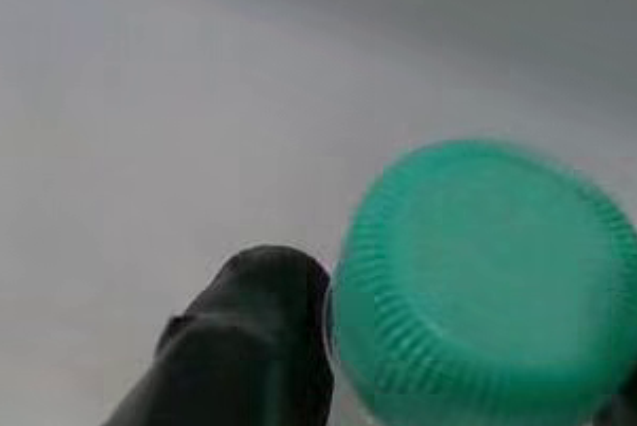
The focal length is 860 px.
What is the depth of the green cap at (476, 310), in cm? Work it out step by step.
Real size ≈ 2.9 cm
Edges: (385, 422), (583, 179)
Apparent size = sqrt((583 - 385)^2 + (422 - 179)^2) = 313 px
Distance = focal length * real size / apparent size = 860 * 2.9 / 313 = 8.0 cm
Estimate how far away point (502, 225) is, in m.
0.080
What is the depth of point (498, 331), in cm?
7.6
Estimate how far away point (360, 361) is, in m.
0.077
